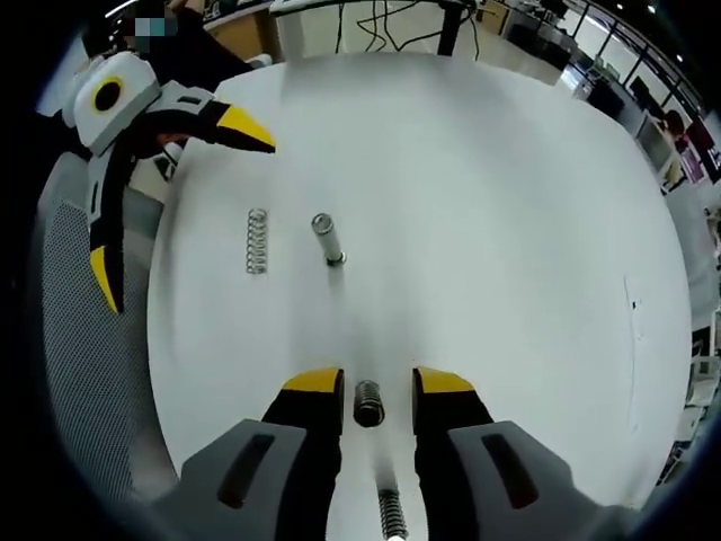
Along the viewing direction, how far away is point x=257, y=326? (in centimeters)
16.3 cm or so.
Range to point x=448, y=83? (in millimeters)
Maybe 269 mm.
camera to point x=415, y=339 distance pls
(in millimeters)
That's 163 mm.
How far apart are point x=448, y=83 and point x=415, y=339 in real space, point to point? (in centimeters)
I'd say 35.3 cm.
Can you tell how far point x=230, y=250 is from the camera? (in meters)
Depth: 0.181 m.
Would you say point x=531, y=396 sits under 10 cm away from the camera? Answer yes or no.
No.
